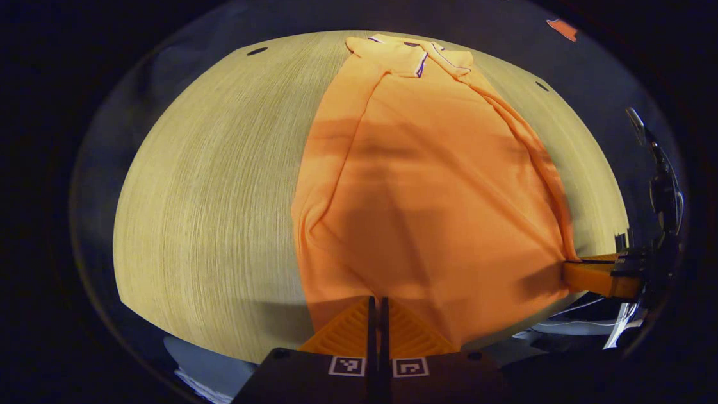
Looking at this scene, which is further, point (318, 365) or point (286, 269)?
point (286, 269)

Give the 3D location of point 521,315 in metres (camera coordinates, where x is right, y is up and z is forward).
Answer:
(0.155, -0.123, 0.121)

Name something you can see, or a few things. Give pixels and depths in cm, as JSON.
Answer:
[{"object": "orange shirt", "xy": [430, 193], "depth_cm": 16.5}, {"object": "pale wood-grain bench", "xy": [212, 207], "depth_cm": 15.7}]

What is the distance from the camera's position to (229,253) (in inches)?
5.60

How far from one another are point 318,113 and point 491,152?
0.197 meters

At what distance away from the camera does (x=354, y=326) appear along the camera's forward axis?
0.097m

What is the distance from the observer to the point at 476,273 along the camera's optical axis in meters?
0.139

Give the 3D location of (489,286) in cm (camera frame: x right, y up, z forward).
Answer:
(11.0, -8.1, 13.4)

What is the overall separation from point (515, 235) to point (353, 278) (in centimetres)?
15.6

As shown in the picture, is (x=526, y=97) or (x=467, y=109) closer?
(x=467, y=109)

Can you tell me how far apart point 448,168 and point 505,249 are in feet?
0.332

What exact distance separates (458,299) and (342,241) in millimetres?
107

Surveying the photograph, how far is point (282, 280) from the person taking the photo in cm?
13.7

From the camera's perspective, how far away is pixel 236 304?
0.414 ft

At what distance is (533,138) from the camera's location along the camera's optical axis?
0.639 ft

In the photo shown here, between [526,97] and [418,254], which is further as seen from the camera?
[526,97]

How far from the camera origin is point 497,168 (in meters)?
0.179

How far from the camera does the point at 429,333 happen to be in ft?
0.273
